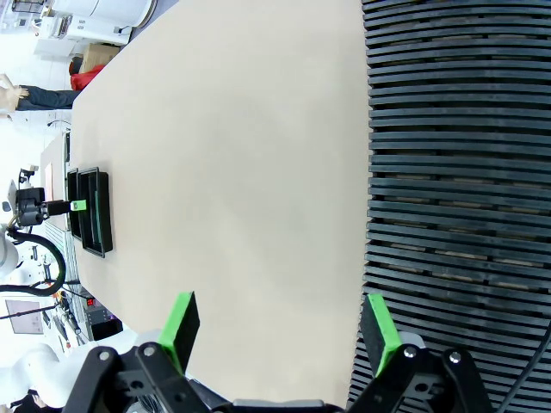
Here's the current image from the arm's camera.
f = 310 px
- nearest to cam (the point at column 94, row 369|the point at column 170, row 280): The point at column 94, row 369.
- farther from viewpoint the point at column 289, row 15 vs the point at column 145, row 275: The point at column 145, row 275.
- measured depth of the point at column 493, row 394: 0.148 metres.
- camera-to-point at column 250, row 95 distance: 0.302 metres.
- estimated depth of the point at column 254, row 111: 0.299 metres.
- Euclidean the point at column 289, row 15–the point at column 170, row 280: 0.384 metres.
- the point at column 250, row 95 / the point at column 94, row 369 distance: 0.284 metres.
